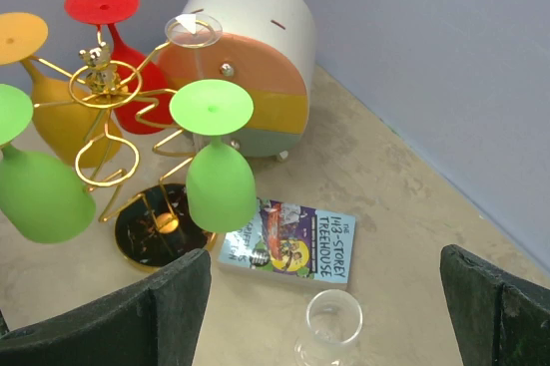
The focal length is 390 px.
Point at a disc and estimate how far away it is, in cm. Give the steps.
Pixel: (210, 106)
Endpoints: (170, 107), (253, 107)
Size in pixels = 253 - 170 = 83 px
Physical size ≈ 7.5 cm
Depth = focal length · physical size / size in pixels = 390 · 7.5 / 83 = 35.2 cm
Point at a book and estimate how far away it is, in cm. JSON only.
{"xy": [295, 243], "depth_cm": 61.8}
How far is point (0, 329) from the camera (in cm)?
51.5
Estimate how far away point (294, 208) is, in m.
0.65
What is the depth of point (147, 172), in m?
0.68
